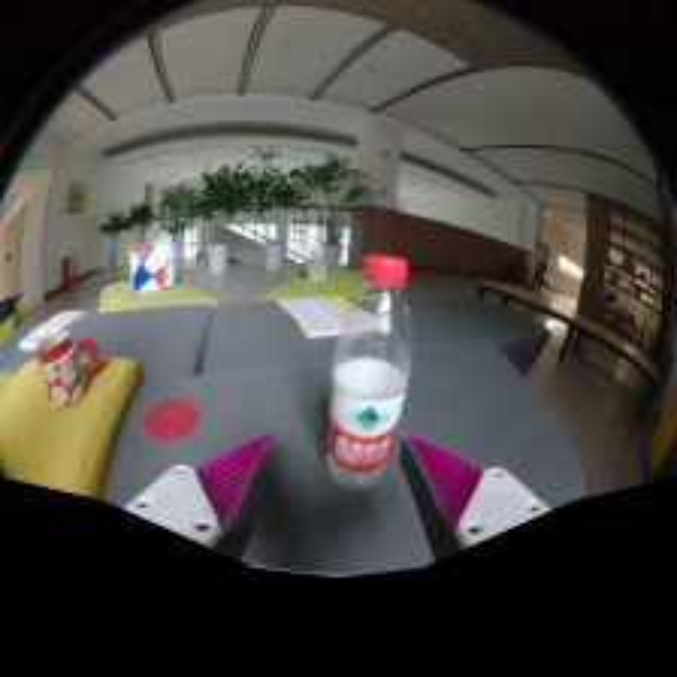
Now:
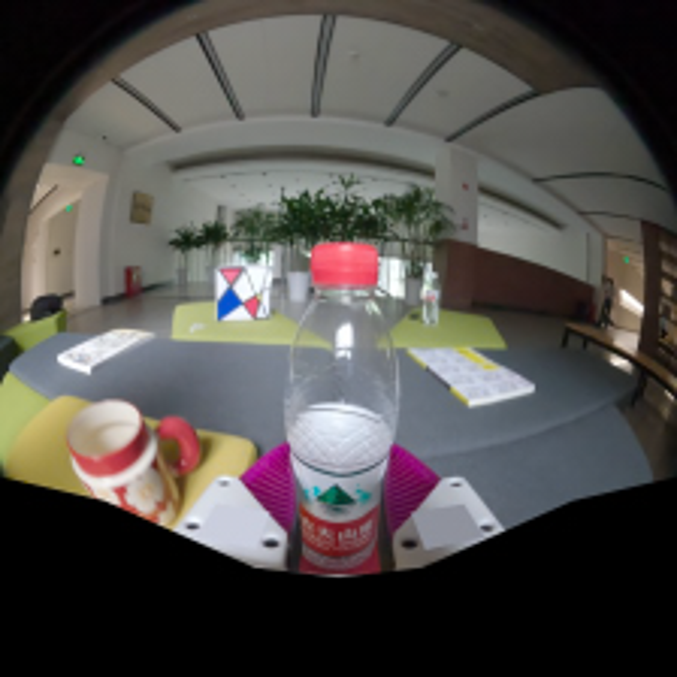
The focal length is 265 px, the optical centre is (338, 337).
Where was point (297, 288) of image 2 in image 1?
[217, 260]
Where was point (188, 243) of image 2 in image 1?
[118, 226]
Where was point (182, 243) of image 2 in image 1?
[113, 227]
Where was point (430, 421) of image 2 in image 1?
[267, 347]
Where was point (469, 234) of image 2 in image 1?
[388, 200]
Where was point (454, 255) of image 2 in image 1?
[372, 220]
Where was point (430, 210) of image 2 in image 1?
[346, 177]
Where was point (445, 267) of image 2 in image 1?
[362, 232]
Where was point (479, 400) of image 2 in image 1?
[319, 333]
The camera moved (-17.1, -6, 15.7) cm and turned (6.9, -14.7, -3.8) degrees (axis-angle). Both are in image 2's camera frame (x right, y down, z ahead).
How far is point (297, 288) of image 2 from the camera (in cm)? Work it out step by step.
Same point in image 1: (217, 260)
Lens distortion: too large to triangulate
Depth by eye ≈ 372.2 cm
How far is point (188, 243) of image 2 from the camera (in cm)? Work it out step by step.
Same point in image 1: (118, 226)
Lens distortion: too large to triangulate
Depth by eye ≈ 526.5 cm
